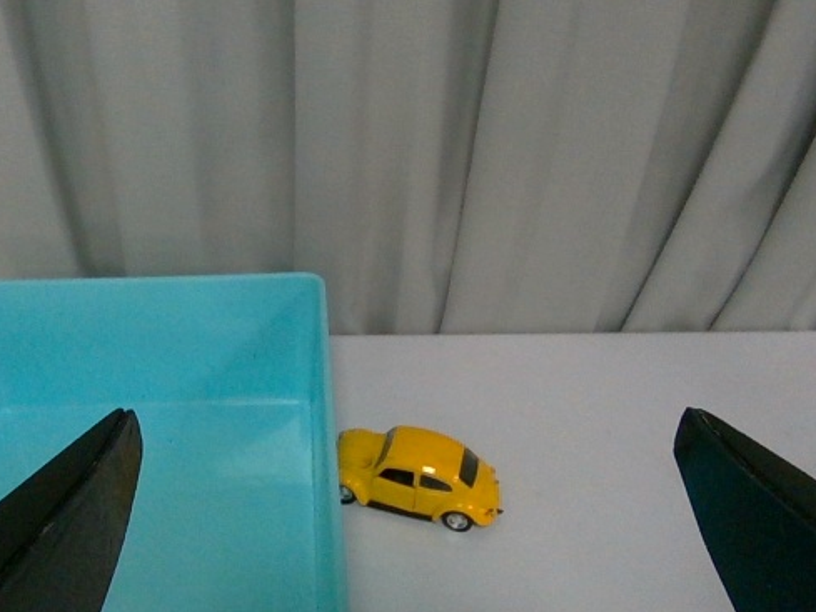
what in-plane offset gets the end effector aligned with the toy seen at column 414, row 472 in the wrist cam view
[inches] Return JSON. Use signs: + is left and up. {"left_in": -1.4, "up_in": -8.6}
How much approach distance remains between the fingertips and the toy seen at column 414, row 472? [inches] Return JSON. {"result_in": 7.6}
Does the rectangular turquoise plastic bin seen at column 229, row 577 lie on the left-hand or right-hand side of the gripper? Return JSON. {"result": "left"}
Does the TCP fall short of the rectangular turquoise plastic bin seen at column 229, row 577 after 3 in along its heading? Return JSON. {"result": true}
